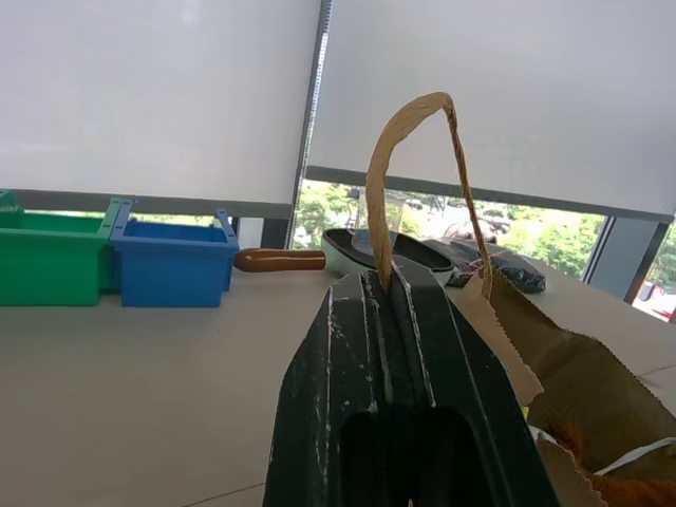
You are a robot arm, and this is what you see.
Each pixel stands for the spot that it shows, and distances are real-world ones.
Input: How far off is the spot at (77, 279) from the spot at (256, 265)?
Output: 8.1 in.
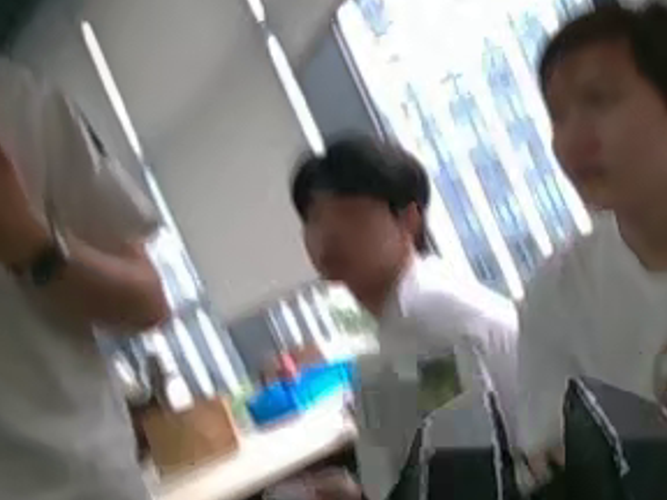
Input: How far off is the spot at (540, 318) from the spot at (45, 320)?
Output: 22.3 in.
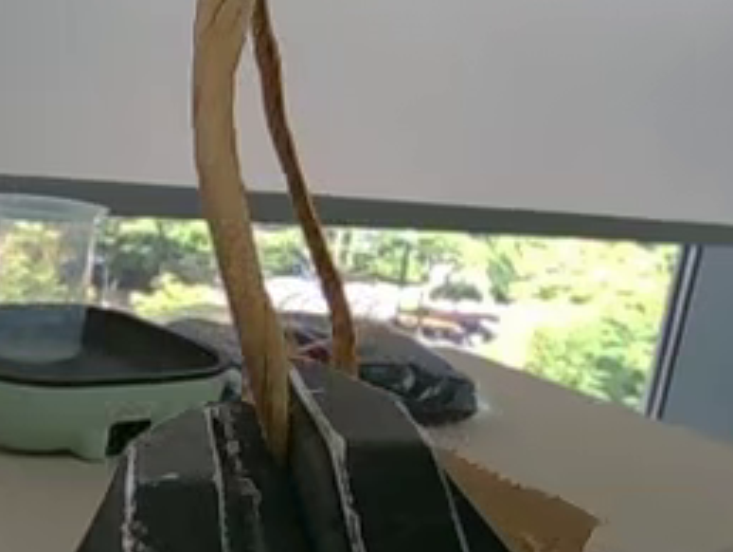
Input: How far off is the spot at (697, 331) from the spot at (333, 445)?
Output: 55.7 in.
